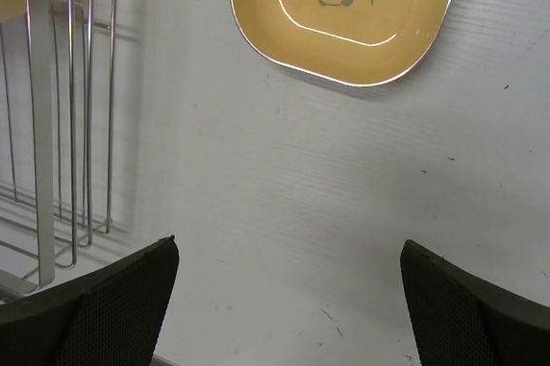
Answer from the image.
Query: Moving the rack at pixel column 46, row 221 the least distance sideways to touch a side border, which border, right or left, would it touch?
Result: left
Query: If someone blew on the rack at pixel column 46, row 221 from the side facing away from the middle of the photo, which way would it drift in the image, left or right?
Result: right
